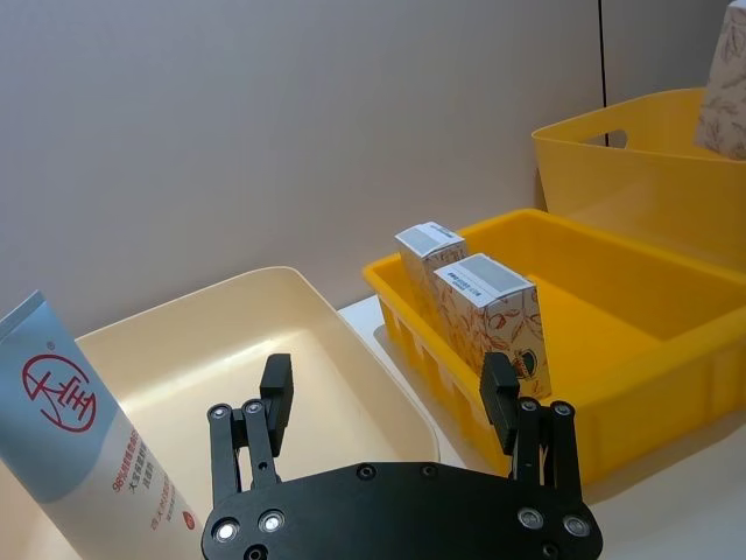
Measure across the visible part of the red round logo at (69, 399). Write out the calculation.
Real span ~ 3.8 cm
Opposite edges: (30, 359), (92, 422)
Apparent span = sqrt((92 - 30)**2 + (422 - 359)**2) = 88 px
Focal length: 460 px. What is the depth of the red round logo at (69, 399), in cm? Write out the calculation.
Distance = focal length * real span / apparent span = 460 * 3.8 / 88 = 19.9 cm
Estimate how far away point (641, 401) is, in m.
0.228
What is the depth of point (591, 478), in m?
0.246
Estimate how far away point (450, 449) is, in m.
0.297
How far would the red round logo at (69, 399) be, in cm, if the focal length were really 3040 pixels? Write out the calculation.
Distance = focal length * real span / apparent span = 3040 * 3.8 / 88 = 131.3 cm
